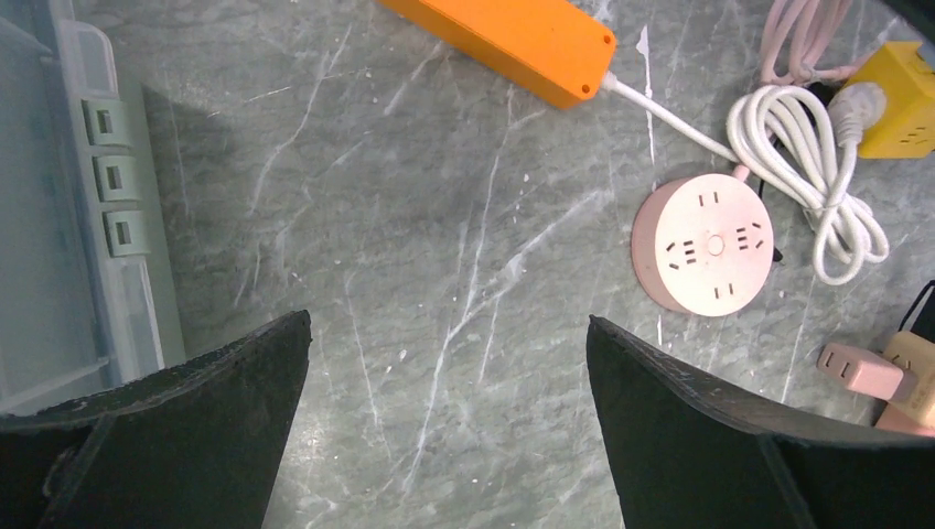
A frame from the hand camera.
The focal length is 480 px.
Q1. Holding the gripper in place, does the loose pink plug at [860, 369] have to shift left to align with it horizontally? Yes or no?
A1. yes

Q2. Tell me if the gripper is on the right or left side of the yellow socket cube at [899, 83] as shown in the photo.
A2. left

Q3. In this photo, which way must the yellow socket cube at [899, 83] travel vertically to reach the loose pink plug at [860, 369]: up or down?
A3. down

